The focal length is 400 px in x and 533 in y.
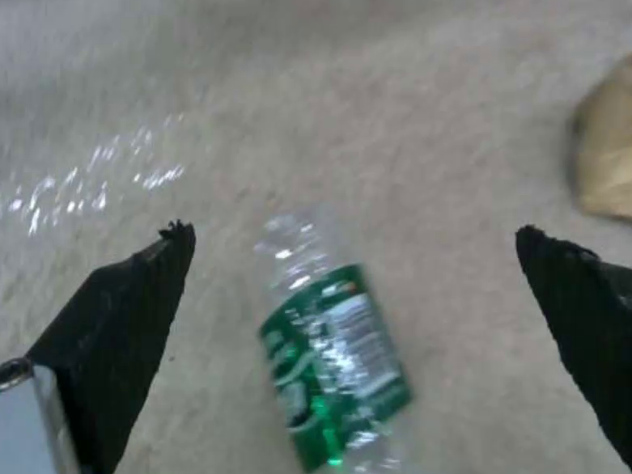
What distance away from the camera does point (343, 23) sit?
334mm

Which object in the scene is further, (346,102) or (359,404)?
(346,102)

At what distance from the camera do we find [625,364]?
0.080 meters

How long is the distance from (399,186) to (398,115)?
49mm

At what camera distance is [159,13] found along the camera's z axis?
33.6 cm

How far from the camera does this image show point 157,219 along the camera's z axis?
0.262 m

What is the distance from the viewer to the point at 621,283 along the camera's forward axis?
0.282ft

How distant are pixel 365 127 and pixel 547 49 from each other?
0.564ft

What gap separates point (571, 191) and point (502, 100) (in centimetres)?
7.3

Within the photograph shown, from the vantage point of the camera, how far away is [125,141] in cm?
28.5

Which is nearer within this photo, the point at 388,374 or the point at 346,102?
the point at 388,374

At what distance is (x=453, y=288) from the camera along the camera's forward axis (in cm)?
24.5

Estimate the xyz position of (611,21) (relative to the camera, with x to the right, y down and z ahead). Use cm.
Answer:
(26.1, -14.3, 34.0)

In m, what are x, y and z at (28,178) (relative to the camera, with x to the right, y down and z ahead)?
(-0.197, -0.030, 0.272)

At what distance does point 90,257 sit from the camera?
251mm

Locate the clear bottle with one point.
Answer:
[332,361]

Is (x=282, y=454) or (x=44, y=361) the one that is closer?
(x=44, y=361)

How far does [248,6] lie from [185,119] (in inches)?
4.11
